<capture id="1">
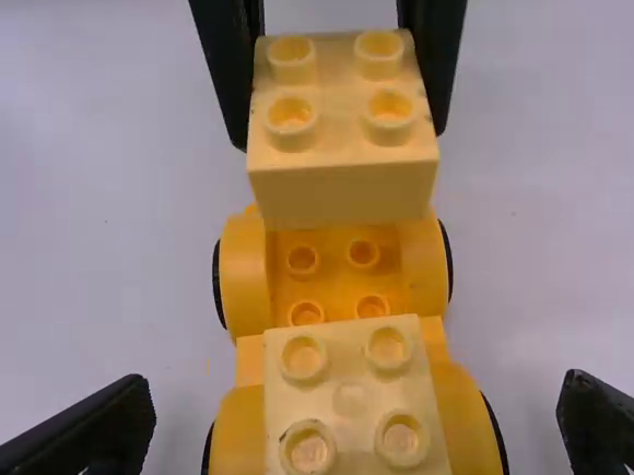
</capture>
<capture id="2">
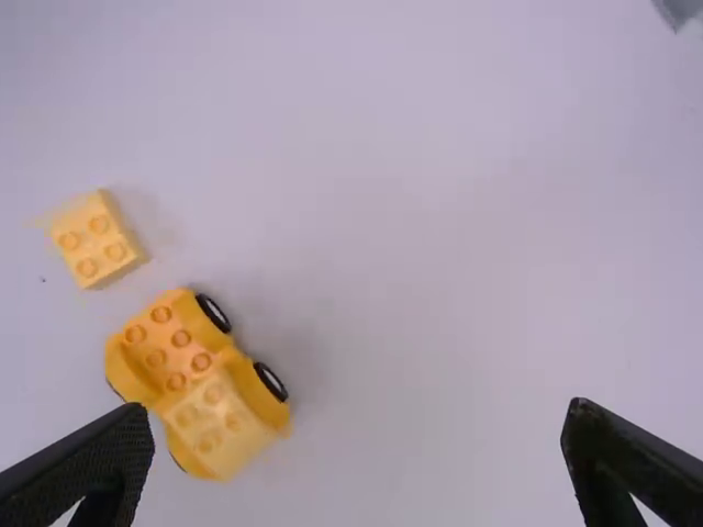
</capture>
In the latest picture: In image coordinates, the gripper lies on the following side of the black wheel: right.
